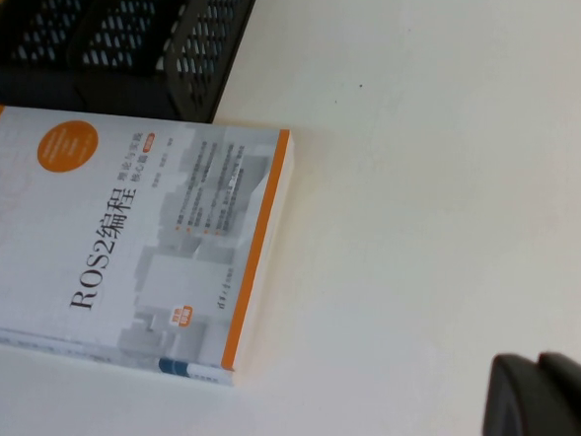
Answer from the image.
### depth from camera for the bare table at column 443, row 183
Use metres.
0.480

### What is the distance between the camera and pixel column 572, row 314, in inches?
16.4

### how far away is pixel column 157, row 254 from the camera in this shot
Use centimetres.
42.6

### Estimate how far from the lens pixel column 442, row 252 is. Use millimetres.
450

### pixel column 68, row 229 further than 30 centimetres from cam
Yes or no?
yes

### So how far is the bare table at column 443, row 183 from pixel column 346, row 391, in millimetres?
183

